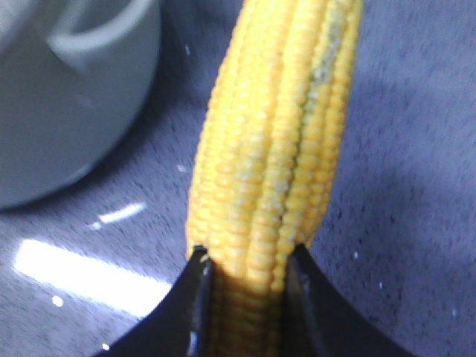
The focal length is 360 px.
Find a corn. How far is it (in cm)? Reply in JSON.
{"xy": [268, 152], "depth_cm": 9.3}
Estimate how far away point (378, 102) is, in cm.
27.4
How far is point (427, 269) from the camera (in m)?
0.247
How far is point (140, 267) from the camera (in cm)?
25.8
